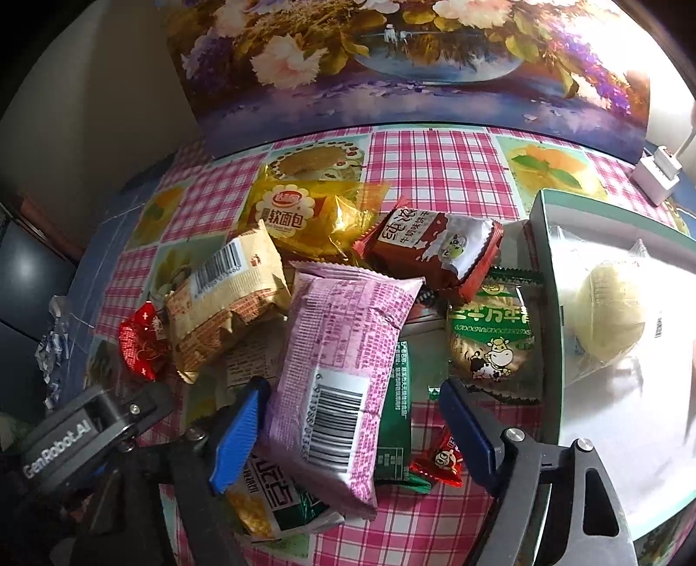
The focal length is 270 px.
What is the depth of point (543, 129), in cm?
18.4
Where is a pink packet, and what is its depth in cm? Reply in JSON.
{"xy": [346, 317], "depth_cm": 9.6}
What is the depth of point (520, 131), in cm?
19.7
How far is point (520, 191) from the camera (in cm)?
17.0
